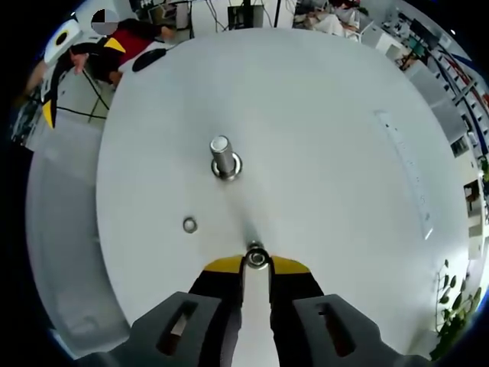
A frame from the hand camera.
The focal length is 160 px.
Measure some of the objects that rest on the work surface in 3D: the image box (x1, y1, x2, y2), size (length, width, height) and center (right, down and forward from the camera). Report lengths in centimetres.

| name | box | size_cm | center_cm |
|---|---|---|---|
| metal bolt | [210, 135, 242, 180] | [3.4, 2.6, 6.7] | [-2.0, -2.3, 16.9] |

